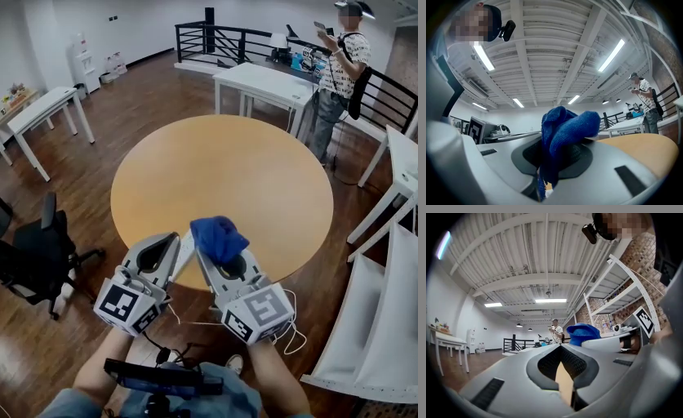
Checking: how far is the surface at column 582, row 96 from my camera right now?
4.12 metres
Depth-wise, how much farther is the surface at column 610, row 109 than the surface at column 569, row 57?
2.73 metres
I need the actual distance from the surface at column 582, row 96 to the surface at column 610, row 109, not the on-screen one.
3.34 metres
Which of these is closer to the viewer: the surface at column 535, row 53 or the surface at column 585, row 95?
The surface at column 535, row 53
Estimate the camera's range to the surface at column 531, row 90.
2.68 metres
